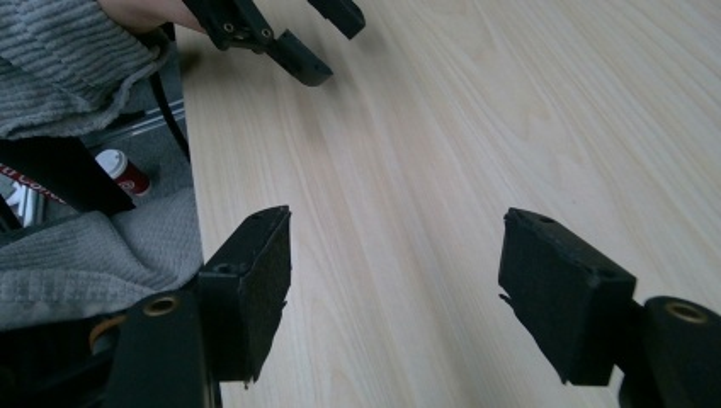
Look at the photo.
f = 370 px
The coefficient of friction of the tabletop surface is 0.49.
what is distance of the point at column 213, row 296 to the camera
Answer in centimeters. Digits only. 6.8
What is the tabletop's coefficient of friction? The tabletop's coefficient of friction is 0.49.
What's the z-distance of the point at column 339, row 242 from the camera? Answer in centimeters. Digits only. 24.3
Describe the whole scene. The view looks down past two open black gripper jaws onto a pale wood-grain table with nothing lying on it. At the upper left, a hand in a grey ribbed sleeve is beside another black gripper. Past the table's left edge are more grey fabric, a dark floor and a red cup with a white lid.
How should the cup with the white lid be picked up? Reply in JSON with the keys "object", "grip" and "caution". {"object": "red cup with a white lid", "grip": "close gently around the sides of the cup, below the lid", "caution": "keep it upright and don't squeeze hard, as it may hold liquid"}
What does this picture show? A black two-jaw gripper is held open over a bare, light wood-grain tabletop, with part of a second black gripper and a person in grey ribbed clothing at the left.
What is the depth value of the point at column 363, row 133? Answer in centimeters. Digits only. 27.4
